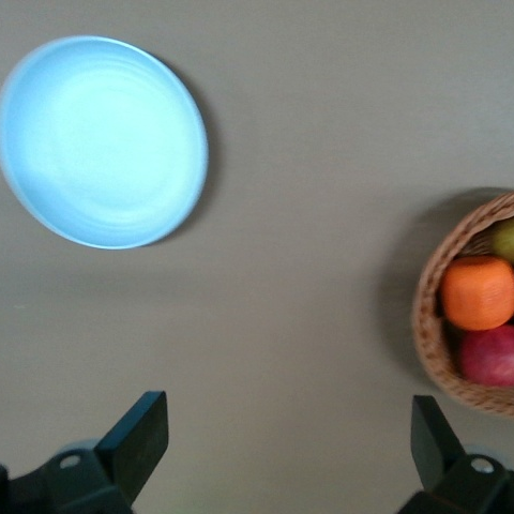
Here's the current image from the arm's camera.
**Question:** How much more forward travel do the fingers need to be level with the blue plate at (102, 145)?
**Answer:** 10.6in

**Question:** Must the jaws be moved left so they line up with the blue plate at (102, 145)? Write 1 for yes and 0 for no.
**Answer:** 1

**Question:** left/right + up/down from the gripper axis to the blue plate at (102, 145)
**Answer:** left: 8.2in / up: 6.2in

